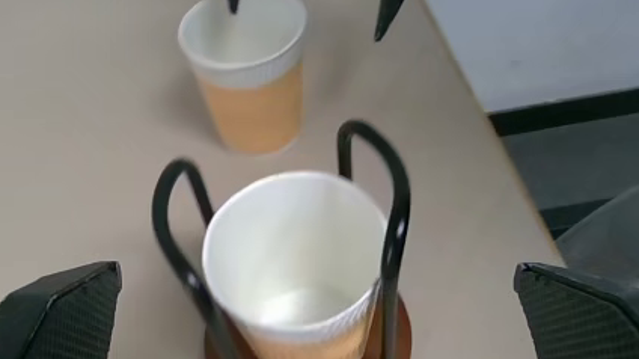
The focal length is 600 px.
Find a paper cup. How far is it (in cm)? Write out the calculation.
Pixel: (249, 107)
Edges: (191, 66), (300, 71)
Size in pixels = sqrt((300 - 191)^2 + (71 - 66)^2) = 109 px
Actual size: about 6.0 cm
Depth = focal length * actual size / size in pixels = 600 * 6.0 / 109 = 33.0 cm
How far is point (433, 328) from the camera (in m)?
0.301
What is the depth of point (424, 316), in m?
0.305
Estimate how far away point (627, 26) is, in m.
1.006
